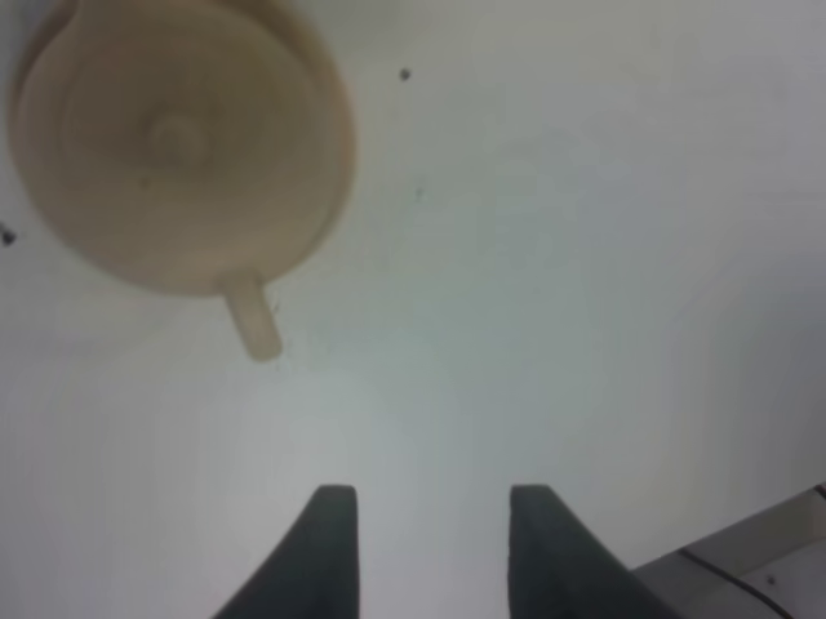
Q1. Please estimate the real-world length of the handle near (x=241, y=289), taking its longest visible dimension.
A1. Around 37 millimetres

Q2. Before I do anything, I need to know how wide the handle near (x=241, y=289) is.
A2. Around 13 millimetres

